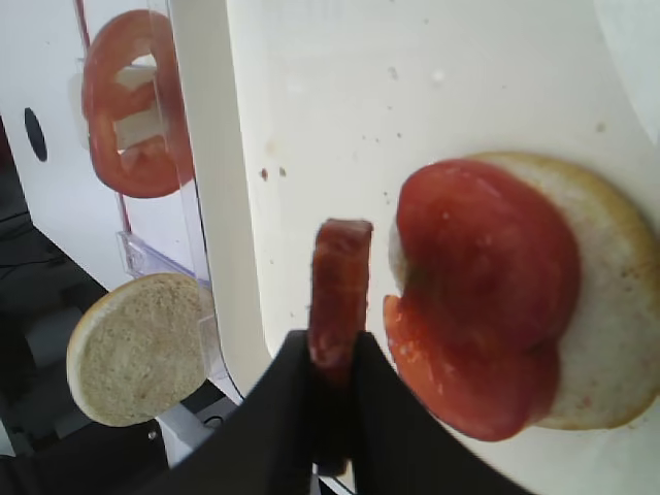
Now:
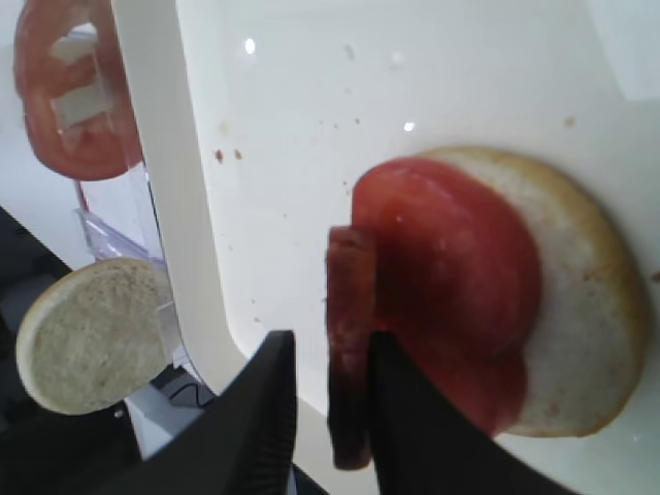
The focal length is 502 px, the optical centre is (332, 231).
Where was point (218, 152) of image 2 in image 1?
[263, 170]
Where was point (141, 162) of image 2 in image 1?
[192, 179]
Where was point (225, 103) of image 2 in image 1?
[272, 124]
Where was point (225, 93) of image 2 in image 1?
[272, 115]
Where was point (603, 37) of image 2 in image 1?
[631, 48]
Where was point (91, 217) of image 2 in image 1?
[133, 238]
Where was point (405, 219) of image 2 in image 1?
[449, 217]
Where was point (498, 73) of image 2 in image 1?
[534, 85]
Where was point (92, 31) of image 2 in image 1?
[153, 61]
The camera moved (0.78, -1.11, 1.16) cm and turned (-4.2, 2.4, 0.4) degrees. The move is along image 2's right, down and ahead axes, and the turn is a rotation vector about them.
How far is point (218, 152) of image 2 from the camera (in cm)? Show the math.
In image 1: (263, 170)
Lens distortion: small
With the camera's turn undone = (263, 170) rotated by (4.2, -2.4, -0.4) degrees = (240, 132)
Parallax in x = 240 − 218 = 22 px
Pixels from centre = 240 − 332 = -92 px
Depth = (focal length × move right − pixels from centre × move ahead) / parallax = (502 × 0.78 − (-92) × 1.16) / 22 = (391.56 − (-106.72)) / 22 = 498.28 / 22 = 22.6 cm
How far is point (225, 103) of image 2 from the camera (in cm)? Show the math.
In image 1: (272, 124)
Lens distortion: small
With the camera's turn undone = (272, 124) rotated by (4.2, -2.4, -0.4) degrees = (248, 85)
Parallax in x = 248 − 225 = 23 px
Pixels from centre = 248 − 332 = -84 px
Depth = (focal length × move right − pixels from centre × move ahead) / parallax = (502 × 0.78 − (-84) × 1.16) / 23 = (391.56 − (-97.44)) / 23 = 489 / 23 = 21.3 cm
